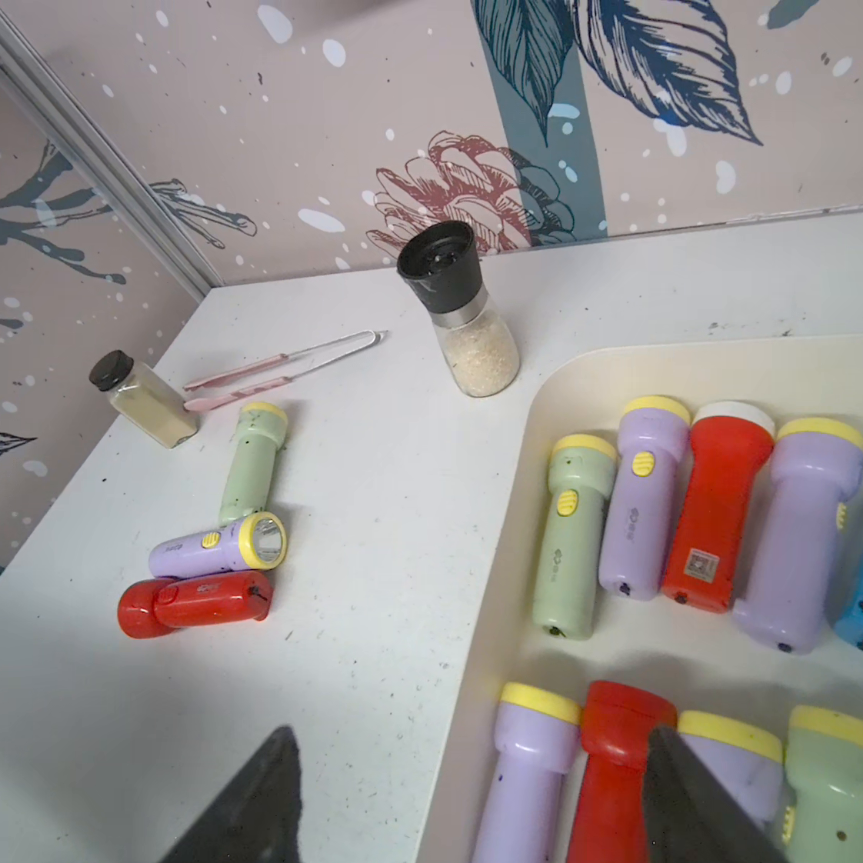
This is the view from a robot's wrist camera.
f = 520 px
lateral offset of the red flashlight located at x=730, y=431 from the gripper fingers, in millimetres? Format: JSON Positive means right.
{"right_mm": 154}
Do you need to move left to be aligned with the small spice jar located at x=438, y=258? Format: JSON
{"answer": true}
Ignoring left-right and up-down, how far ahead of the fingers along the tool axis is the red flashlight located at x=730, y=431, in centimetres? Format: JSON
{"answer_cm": 22.6}
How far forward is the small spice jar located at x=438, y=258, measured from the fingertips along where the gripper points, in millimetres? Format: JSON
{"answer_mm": 349}
